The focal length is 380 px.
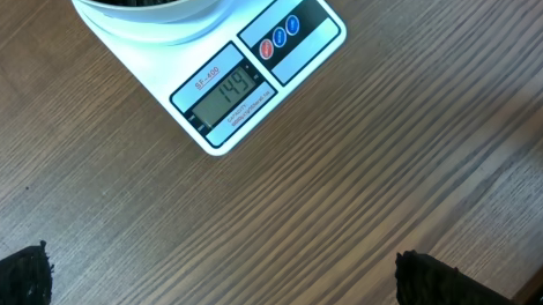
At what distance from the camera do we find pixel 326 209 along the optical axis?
317mm

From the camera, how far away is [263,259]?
309 millimetres

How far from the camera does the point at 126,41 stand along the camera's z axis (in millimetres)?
273

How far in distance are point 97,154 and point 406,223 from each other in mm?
260

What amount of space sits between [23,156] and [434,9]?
1.210 ft

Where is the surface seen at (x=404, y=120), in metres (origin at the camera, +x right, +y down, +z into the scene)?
(0.111, -0.027, 0.327)

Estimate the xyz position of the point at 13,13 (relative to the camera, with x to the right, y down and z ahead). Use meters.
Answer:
(-0.217, -0.117, 0.289)

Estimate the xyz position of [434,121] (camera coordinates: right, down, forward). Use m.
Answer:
(0.137, -0.026, 0.330)

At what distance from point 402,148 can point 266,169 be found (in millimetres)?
116

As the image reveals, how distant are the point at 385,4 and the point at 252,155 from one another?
17.4 centimetres

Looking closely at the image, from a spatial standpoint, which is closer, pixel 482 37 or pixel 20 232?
pixel 20 232

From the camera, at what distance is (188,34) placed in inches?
10.68

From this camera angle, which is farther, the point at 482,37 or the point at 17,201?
the point at 482,37

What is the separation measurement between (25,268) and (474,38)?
366mm

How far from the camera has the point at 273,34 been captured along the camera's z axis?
29.4 centimetres

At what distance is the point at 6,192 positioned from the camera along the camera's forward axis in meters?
0.28

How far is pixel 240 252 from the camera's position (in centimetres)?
30.7

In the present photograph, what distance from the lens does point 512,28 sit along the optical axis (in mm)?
341

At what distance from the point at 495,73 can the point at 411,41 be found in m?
0.08

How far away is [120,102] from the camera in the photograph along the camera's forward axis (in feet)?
0.98
